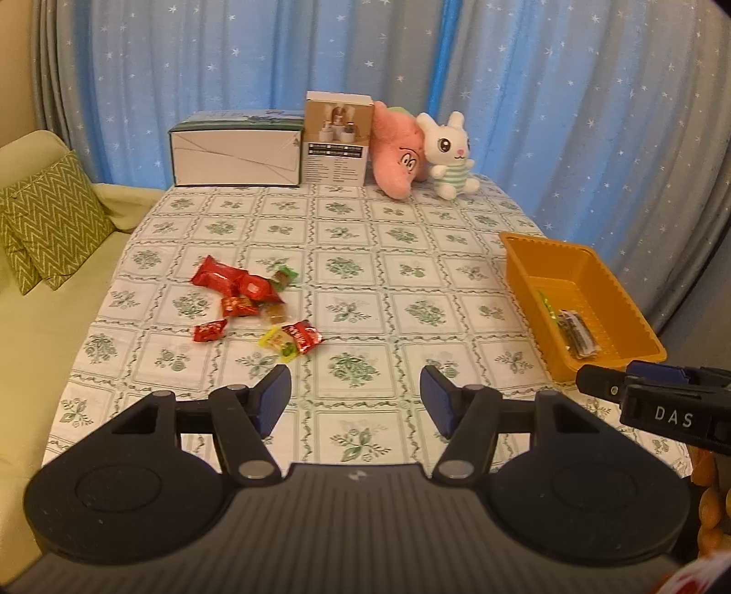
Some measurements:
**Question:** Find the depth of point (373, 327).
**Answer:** roughly 16.3 inches

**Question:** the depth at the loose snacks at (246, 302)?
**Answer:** roughly 15.6 inches

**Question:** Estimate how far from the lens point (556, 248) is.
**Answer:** roughly 20.3 inches

